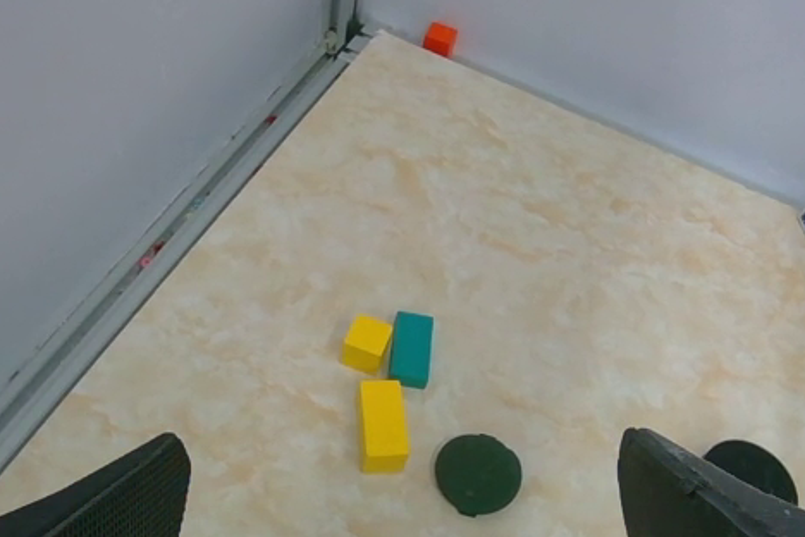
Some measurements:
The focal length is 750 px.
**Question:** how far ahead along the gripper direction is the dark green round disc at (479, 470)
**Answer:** 15.3 centimeters

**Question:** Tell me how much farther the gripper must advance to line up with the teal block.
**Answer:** 25.1 centimeters

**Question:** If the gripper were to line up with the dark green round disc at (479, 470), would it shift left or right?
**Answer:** right

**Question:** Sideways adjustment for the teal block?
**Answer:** right: 0.7 centimeters

